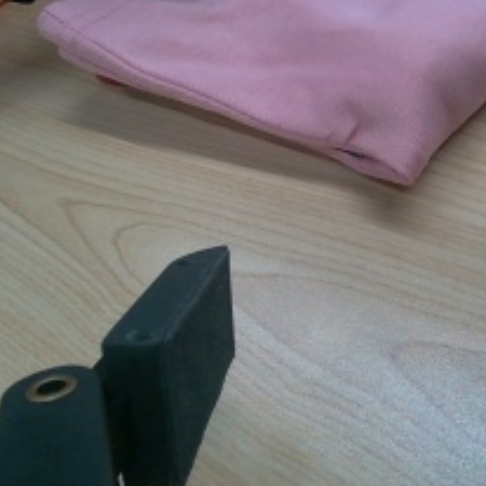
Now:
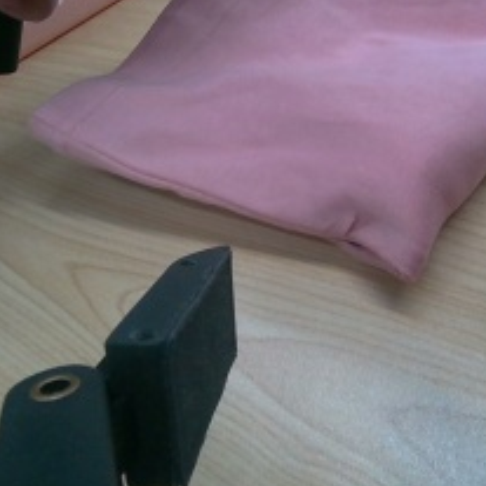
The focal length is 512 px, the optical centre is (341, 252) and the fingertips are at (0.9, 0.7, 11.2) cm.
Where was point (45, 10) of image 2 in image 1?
out of view
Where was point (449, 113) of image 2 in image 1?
[455, 24]
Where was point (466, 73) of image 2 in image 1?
out of view
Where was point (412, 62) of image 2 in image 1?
out of view
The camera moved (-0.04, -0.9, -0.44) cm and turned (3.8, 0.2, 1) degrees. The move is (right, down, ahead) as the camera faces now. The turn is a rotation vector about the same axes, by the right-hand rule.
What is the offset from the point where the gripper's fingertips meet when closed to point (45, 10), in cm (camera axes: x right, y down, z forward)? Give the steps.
Same point in image 1: out of view, so can't triangulate
Depth by eye ≈ 20.8 cm
Right of the camera ≈ -12.2 cm
Down from the camera ≈ -10.0 cm
From the fingertips = (right, down, depth) - fingertips = (-12.2, -10.0, 20.8) - (0.9, 0.7, 11.2) = (-13.1, -10.7, 9.6) cm
If I closed now, would that point be between the fingertips? no
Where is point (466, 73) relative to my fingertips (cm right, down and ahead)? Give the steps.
Same point in image 1: out of view, so can't triangulate
Depth by eye ≈ 18.8 cm
Right of the camera = (x - centre x) × depth / focal length = (466 - 341) × 18.8 / 512 = 4.6 cm
Down from the camera = (y - centre y) × depth / focal length = (73 - 252) × 18.8 / 512 = -6.6 cm
From the fingertips = (right, down, depth) - fingertips = (4.6, -6.6, 18.8) - (0.9, 0.7, 11.2) = (3.7, -7.3, 7.6) cm
If I closed now, would that point be between the fingertips? no
